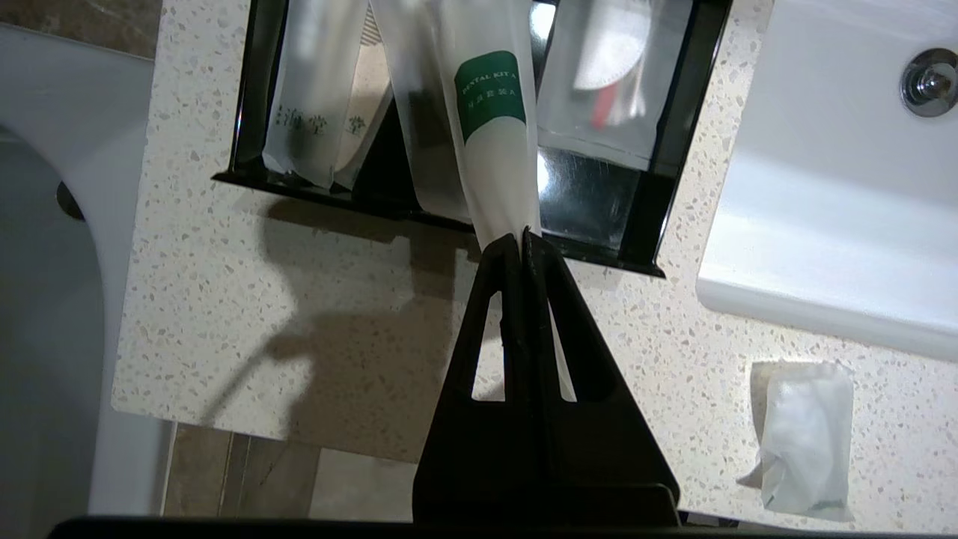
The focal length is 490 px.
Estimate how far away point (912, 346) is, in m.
0.301
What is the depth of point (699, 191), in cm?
27.5
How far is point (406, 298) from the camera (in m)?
0.276
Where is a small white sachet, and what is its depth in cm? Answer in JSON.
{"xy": [804, 434], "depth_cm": 27.4}
